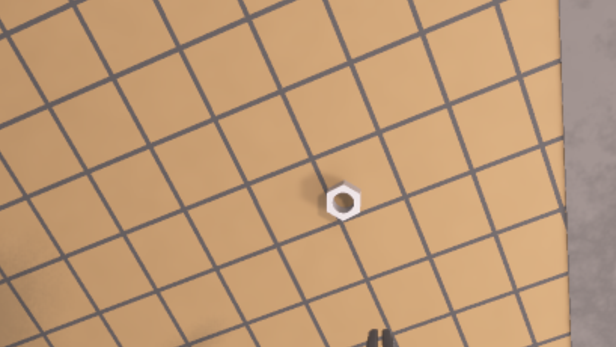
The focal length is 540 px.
The estimated depth of the nut at (344, 210) from the camera is 214 mm.
In the real scene, the nut at (344, 210) and the spot at pixel (21, 319) are separated by 150 mm, point to point.
The distance between the lens and the spot at pixel (561, 276) is 214 mm.
The spot at pixel (561, 276) and the spot at pixel (416, 15) are 121 mm apart.
In the depth comparison of the spot at pixel (21, 319) and the spot at pixel (416, 15), the closer one is the spot at pixel (416, 15).
In the real scene, the spot at pixel (411, 319) and the spot at pixel (107, 97) are separated by 150 mm, point to point.
The distance from the spot at pixel (91, 30) to the spot at pixel (583, 112) is 185 mm.
